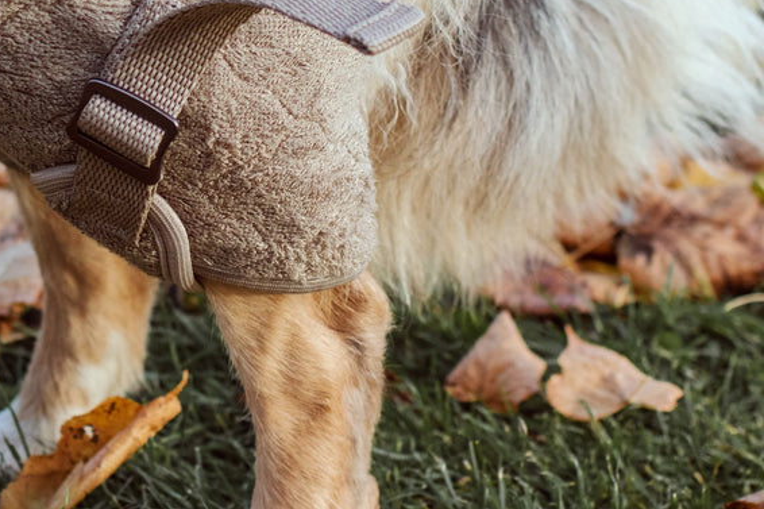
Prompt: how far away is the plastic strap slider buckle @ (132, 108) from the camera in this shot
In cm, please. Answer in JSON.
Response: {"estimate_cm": 72.2}

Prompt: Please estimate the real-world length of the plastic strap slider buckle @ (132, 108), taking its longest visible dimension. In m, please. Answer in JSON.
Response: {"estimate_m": 0.040}

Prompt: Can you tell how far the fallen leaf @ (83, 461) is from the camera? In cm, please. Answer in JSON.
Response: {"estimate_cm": 90.1}

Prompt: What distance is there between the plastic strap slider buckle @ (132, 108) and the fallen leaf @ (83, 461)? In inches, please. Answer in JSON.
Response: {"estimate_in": 9.7}

